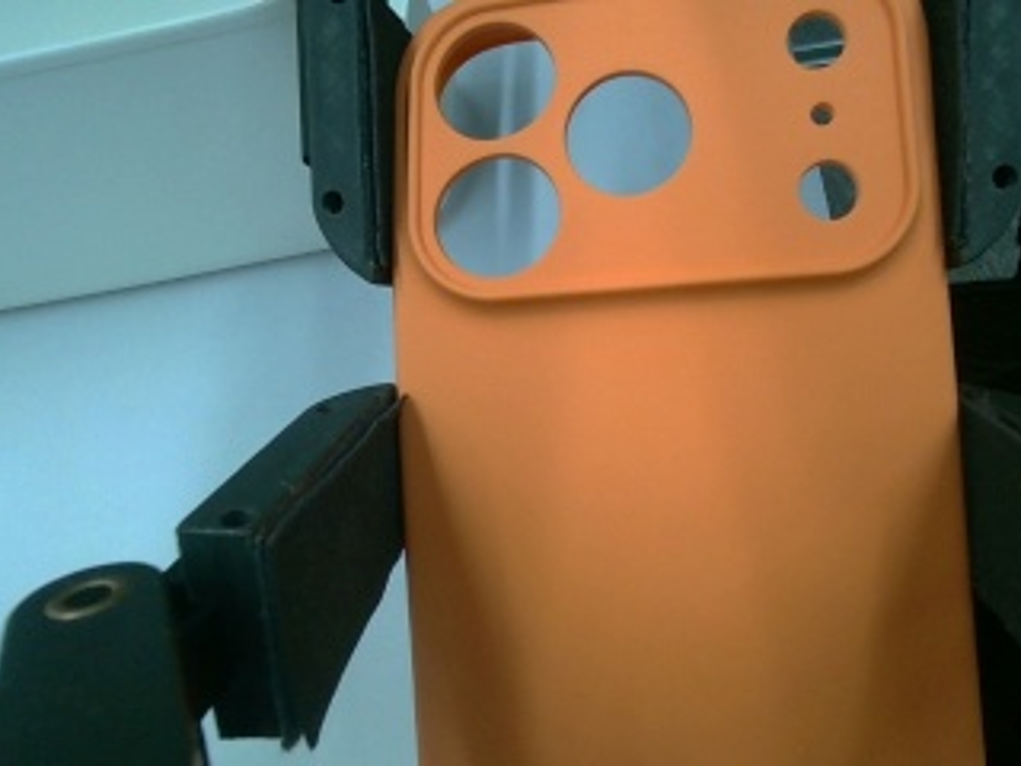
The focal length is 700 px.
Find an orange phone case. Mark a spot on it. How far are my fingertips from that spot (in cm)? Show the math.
Where the fingertips would meet: pixel (656, 429), depth ≈ 11.4 cm
Orange phone case: pixel (693, 592), depth ≈ 9.2 cm
Ahead = object depth - fingertip depth = 9.2 - 11.4 = -2.2 cm
Right of the fingertips ≈ 0.3 cm
Down from the fingertips ≈ 2.0 cm
Total distance = sqrt(ahead^2 + right^2 + down^2) = sqrt((-2.2)^2 + 0.3^2 + 2.0^2) = 3.0 cm
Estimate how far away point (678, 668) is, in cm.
9.1
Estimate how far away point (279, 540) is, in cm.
6.1
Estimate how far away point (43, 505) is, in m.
0.223
